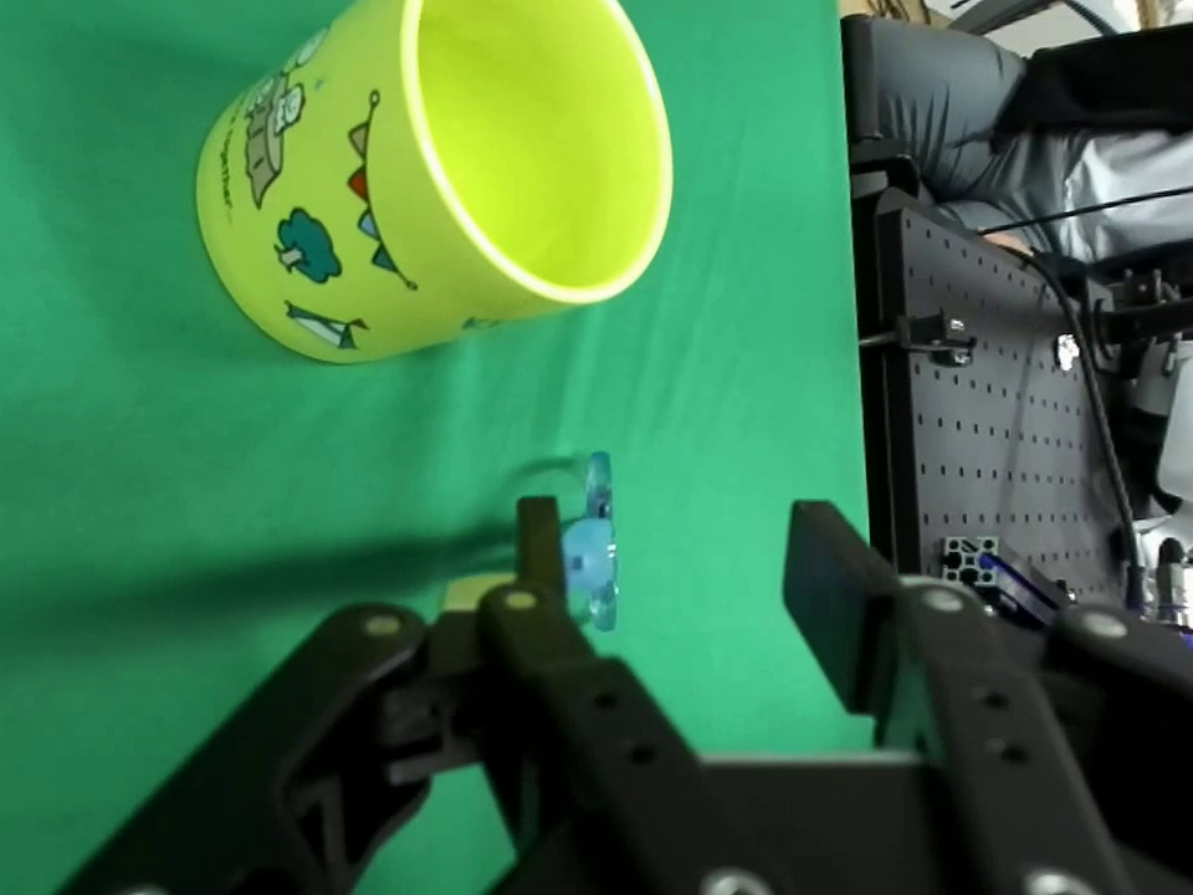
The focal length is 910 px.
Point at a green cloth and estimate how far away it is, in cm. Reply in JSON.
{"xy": [61, 495], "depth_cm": 21.3}
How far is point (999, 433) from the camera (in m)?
0.645
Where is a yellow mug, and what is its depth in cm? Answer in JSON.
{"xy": [443, 200], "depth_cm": 17.9}
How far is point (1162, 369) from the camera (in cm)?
86.1
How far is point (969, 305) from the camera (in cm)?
62.5
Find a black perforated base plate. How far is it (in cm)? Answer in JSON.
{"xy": [994, 470], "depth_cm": 63.1}
